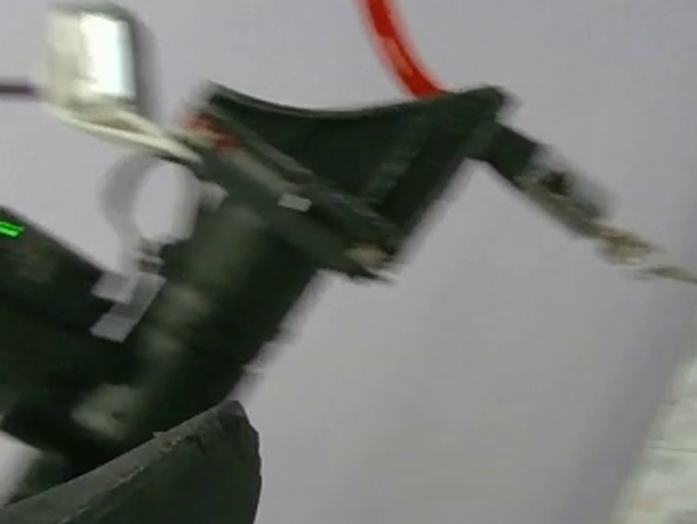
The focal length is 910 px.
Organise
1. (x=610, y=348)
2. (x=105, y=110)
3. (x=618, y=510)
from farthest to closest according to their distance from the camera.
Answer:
(x=610, y=348), (x=618, y=510), (x=105, y=110)

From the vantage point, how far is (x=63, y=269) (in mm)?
383

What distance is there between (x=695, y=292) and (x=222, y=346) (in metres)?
0.666

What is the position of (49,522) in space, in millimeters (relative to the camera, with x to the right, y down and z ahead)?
(-30, 27, 98)

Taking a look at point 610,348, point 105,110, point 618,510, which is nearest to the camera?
point 105,110

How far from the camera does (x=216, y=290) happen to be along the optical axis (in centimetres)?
37.4

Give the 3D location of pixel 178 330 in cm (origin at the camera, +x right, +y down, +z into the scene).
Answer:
(-6.5, 2.8, 37.8)

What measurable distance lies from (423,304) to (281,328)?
486 mm

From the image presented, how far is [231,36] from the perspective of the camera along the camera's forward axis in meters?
0.855

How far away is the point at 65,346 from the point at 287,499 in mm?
490

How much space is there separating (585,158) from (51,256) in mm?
640

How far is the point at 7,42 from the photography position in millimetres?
826

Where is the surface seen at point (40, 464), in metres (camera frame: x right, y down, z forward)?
(-0.122, 0.083, 0.393)

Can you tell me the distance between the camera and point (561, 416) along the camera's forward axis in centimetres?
88.1

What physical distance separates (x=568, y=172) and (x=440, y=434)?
0.523 metres

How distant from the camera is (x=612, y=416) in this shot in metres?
0.891

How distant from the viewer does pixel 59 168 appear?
82.5cm

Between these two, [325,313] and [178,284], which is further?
[325,313]

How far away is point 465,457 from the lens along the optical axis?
862 mm

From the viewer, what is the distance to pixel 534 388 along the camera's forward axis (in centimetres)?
87.9

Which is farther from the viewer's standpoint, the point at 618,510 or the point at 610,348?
the point at 610,348

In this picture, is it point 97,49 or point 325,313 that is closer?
point 97,49

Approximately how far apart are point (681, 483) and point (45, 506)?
0.706 meters
